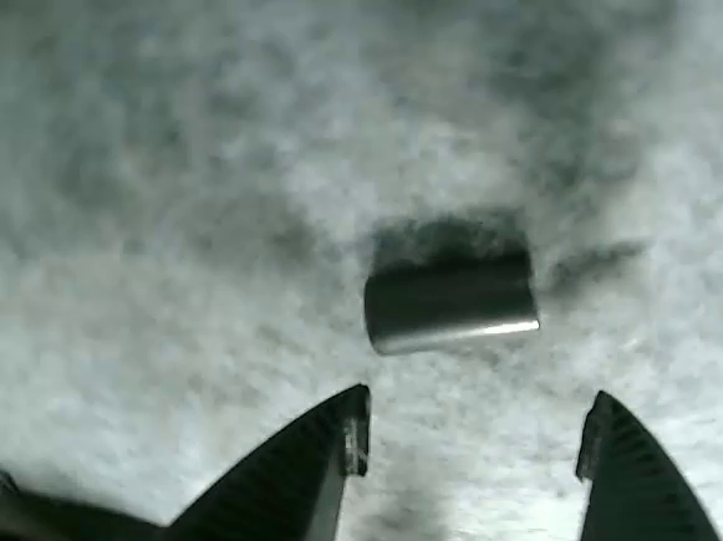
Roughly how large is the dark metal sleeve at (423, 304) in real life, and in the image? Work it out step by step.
True span ≈ 3.6 cm
Edges: (363, 314), (530, 287)
Apparent span = √((530 − 363)² + (314 − 287)²) = 169 px
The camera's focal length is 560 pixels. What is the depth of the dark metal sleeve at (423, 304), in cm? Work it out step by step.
Distance = focal length × true span ÷ apparent span = 560 × 3.6 ÷ 169 = 11.9 cm
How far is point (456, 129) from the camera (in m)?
0.096
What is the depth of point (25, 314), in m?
0.134
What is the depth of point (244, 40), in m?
0.087
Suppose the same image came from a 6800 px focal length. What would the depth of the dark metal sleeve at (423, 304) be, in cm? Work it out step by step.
Distance = focal length × true span ÷ apparent span = 6800 × 3.6 ÷ 169 = 144.9 cm
